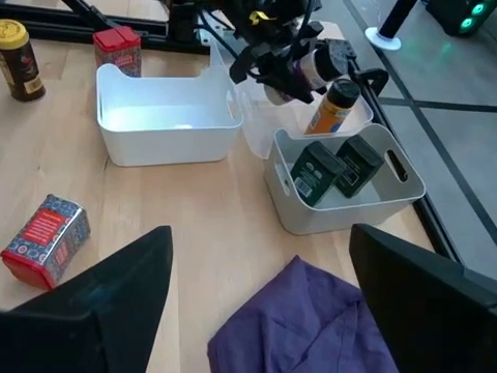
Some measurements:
The fingertips would draw even with the orange jar at (333,108) after a forward move of 41.4 centimetres.
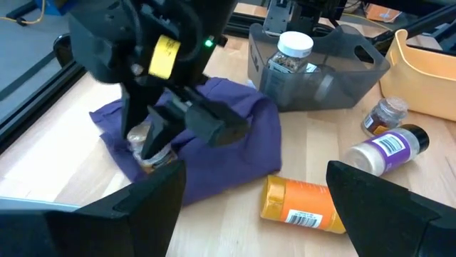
The fingertips would draw even with the white-capped jar at (292,53) after a forward move of 22.0 centimetres.
